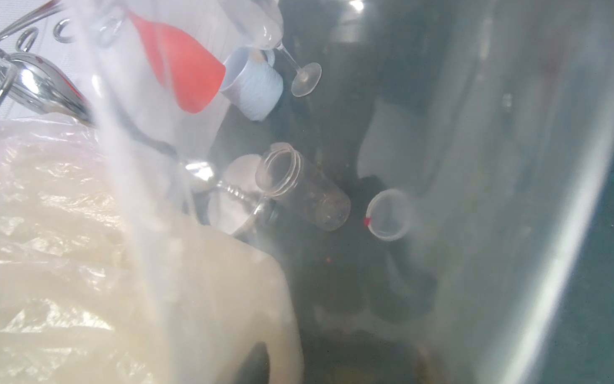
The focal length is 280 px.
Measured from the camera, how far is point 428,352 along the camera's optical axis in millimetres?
245

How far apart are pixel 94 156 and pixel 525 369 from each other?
1.111 feet

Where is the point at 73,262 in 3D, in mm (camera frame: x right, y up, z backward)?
(-104, -30, -140)

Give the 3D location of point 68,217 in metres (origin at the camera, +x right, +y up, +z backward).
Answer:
(-0.118, -0.012, -0.156)

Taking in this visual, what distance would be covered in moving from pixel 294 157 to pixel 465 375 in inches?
9.41

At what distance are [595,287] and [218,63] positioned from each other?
50.5 cm

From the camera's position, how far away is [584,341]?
181 millimetres

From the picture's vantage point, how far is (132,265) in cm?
14.7

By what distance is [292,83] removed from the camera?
491 mm

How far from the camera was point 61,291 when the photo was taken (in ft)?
0.428

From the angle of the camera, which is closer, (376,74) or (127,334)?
(127,334)

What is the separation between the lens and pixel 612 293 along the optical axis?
0.181m

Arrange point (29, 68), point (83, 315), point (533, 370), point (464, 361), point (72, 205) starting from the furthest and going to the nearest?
1. point (29, 68)
2. point (464, 361)
3. point (533, 370)
4. point (72, 205)
5. point (83, 315)

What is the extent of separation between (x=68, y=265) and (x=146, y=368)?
0.056 m

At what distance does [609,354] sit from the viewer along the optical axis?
17.1 cm

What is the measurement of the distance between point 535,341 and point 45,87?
1.591 feet

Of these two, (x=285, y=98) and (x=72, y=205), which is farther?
(x=285, y=98)

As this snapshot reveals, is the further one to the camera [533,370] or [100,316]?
[533,370]

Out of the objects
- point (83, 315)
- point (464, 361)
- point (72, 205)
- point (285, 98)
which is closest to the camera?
point (83, 315)

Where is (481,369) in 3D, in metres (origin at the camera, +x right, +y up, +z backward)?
(0.146, -0.139, -0.216)

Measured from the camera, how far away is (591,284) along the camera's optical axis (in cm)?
19.0

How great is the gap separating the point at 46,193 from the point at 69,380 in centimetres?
9.3

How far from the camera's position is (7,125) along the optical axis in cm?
20.1
